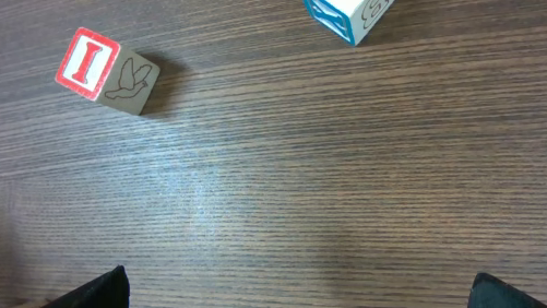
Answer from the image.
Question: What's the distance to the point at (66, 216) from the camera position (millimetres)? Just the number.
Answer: 206

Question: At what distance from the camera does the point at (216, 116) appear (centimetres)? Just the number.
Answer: 18.3

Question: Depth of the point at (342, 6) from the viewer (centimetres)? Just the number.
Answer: 13.7

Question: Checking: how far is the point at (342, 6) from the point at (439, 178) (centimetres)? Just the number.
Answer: 8.1

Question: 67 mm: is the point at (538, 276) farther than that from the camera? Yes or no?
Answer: Yes.

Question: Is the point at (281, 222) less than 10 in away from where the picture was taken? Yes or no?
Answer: Yes.

